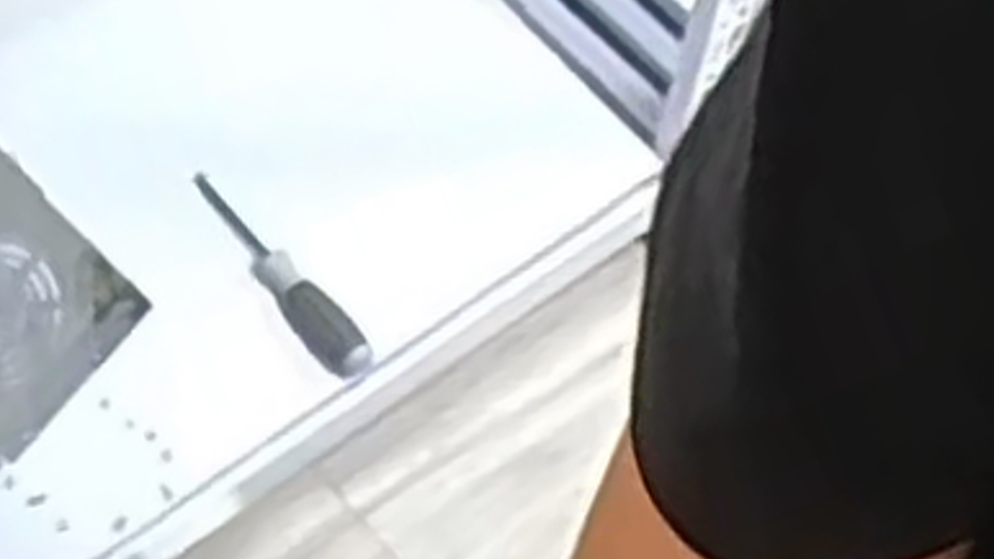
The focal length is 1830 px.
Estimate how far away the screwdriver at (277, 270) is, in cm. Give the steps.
Edges: (199, 174), (361, 378)
Physical size parallel to the image plane ≈ 20.1 cm
Size in pixels = sqrt((361 - 199)^2 + (378 - 174)^2) = 260 px
Distance from the camera = focal length * physical size / size in pixels = 1830 * 20.1 / 260 = 141.5 cm
